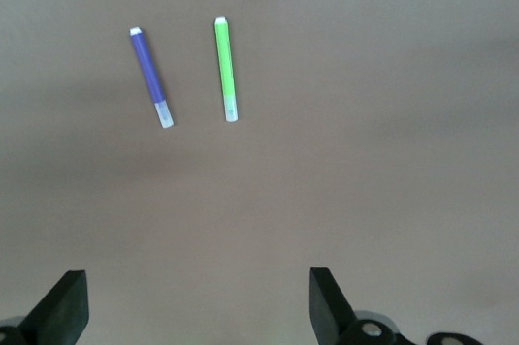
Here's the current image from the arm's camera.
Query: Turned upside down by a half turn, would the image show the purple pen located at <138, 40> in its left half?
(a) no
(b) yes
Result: a
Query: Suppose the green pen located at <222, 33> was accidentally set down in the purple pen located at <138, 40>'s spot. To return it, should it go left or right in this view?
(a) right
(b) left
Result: a
